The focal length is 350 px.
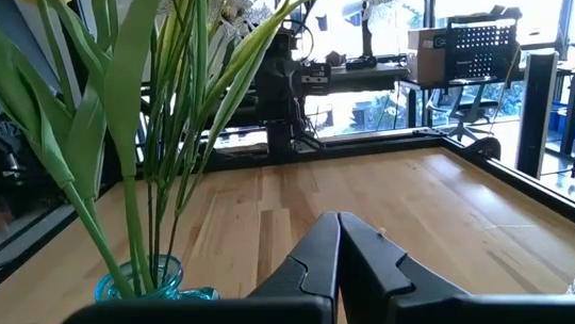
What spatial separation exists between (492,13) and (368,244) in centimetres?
264.7

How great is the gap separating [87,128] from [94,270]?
1.062 feet

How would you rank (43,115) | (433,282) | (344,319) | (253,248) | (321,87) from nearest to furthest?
(433,282) → (43,115) → (344,319) → (253,248) → (321,87)

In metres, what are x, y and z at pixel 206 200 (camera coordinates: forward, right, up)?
(0.614, -0.141, -0.068)

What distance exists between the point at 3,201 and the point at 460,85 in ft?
8.232

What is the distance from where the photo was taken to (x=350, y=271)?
82 millimetres

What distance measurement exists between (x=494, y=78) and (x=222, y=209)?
8.127 ft

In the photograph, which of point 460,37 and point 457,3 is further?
point 457,3

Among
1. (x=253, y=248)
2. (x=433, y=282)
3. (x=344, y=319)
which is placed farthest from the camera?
(x=253, y=248)

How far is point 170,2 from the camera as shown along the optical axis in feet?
0.622

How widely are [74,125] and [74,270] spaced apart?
340mm

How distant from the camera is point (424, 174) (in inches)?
25.13

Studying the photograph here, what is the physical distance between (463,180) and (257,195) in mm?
367

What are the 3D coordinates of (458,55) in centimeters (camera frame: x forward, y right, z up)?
(228.3, 115.6, 71.6)

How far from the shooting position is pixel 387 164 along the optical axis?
27.90 inches

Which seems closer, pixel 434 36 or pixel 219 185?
pixel 219 185

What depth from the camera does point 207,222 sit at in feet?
1.761

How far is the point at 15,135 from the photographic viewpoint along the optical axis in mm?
782

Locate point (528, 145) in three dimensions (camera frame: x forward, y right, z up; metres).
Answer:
(2.353, 1.713, 0.117)

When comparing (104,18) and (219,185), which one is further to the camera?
(219,185)

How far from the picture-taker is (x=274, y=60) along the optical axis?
1.995ft

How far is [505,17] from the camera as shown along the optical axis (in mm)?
2162

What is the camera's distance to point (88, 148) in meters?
0.191
